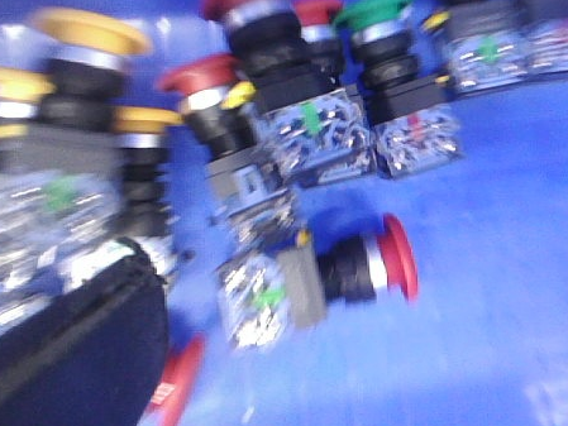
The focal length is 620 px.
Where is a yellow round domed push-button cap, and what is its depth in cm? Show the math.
Position in the image: (81, 28)
Edge pixels: (87, 46), (95, 13)
Size in pixels = √((95 − 87)² + (46 − 13)²) = 34 px
Physical size ≈ 1.1 cm
Distance from the camera = focal length × physical size / size in pixels = 620 × 1.1 / 34 = 20.1 cm
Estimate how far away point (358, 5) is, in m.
0.256
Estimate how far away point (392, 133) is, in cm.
25.8
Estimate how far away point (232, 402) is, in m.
0.260
